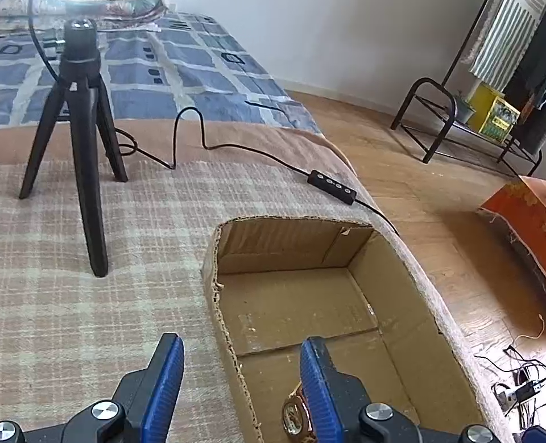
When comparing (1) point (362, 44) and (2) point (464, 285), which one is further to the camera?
(1) point (362, 44)

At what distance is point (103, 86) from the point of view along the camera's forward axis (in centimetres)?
24.1

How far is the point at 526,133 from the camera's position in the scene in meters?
1.86

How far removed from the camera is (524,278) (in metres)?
1.25

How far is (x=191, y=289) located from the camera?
0.28 meters

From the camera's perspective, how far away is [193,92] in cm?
62.1

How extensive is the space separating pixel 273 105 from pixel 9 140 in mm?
485

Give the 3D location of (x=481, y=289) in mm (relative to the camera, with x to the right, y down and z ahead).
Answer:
(731, 215, 1049)

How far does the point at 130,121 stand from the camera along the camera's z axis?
444mm

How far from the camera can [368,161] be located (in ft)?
4.64

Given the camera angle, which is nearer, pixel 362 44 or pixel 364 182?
pixel 364 182

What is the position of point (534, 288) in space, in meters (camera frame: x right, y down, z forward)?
(1.188, 0.259, 1.231)

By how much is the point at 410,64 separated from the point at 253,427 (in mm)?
2156

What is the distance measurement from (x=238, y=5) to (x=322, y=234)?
1413 millimetres

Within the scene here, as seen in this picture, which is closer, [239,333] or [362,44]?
[239,333]

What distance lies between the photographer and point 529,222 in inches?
48.57

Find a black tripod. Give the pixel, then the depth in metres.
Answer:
[79, 153], 0.232 metres

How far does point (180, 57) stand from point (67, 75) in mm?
631
